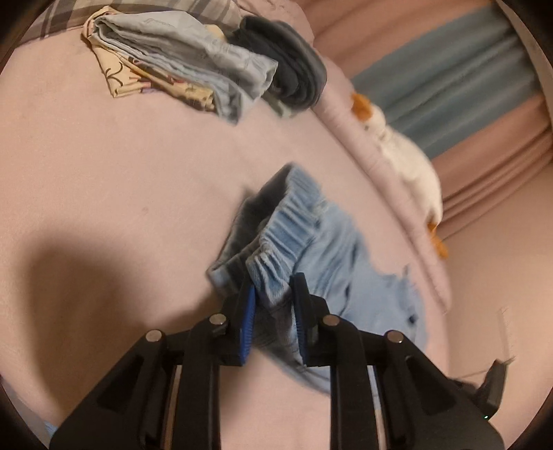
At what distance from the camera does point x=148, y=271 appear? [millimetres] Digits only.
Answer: 104
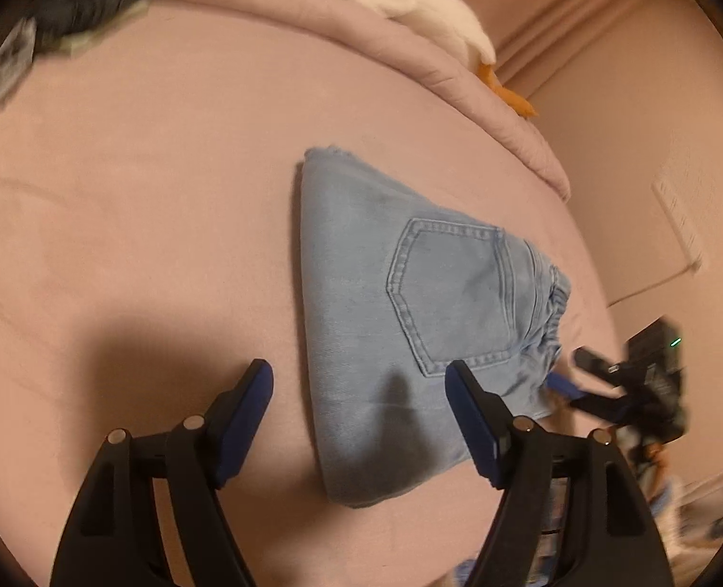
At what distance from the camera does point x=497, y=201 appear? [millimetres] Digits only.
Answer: 378
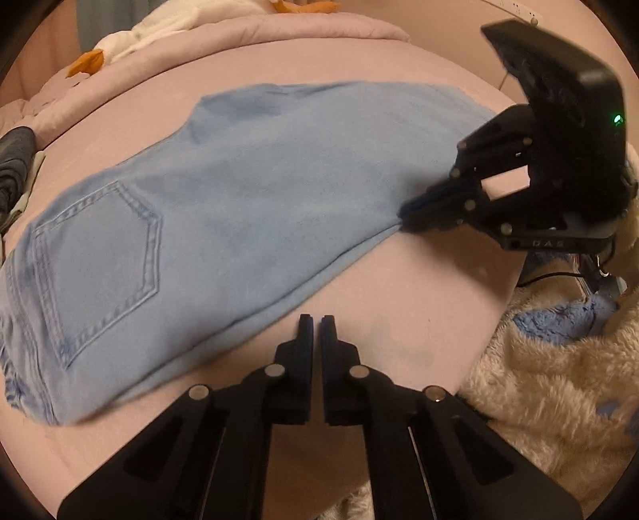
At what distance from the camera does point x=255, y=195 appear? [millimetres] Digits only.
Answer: 153
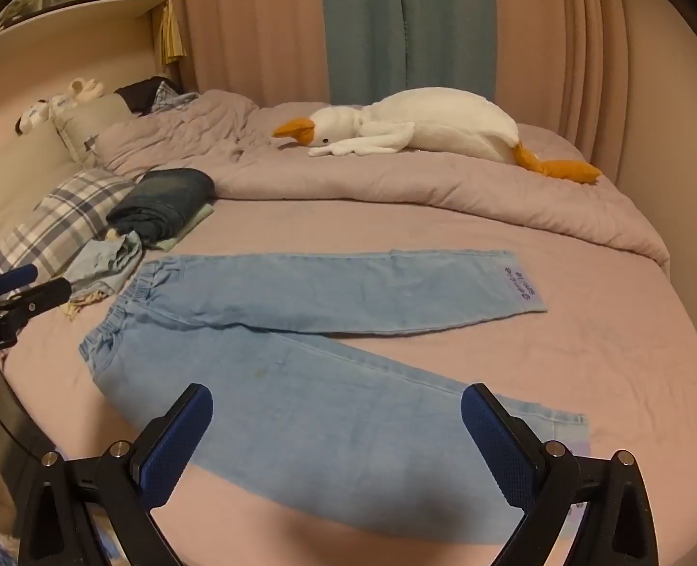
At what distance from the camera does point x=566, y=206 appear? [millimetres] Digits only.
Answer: 501
